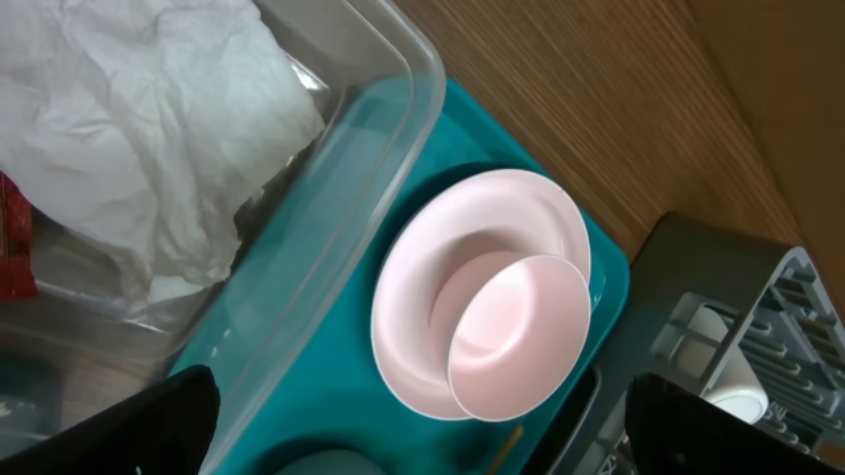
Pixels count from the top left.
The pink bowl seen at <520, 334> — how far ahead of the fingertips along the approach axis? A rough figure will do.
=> The pink bowl seen at <520, 334>: 20cm.
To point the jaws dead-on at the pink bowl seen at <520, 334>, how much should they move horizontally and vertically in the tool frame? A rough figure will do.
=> The gripper should go 8cm right and 15cm down.
